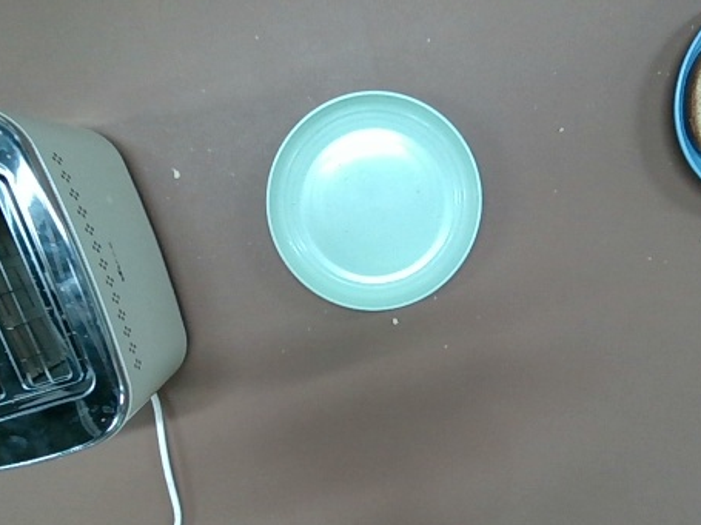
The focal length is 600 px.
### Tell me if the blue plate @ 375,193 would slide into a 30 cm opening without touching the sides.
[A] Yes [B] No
[A]

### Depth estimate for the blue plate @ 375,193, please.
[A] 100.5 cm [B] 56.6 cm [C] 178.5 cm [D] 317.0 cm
[B]

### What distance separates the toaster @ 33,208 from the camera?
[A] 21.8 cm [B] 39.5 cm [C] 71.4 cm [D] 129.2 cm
[B]

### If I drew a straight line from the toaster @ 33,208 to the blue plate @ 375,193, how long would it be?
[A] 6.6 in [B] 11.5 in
[B]

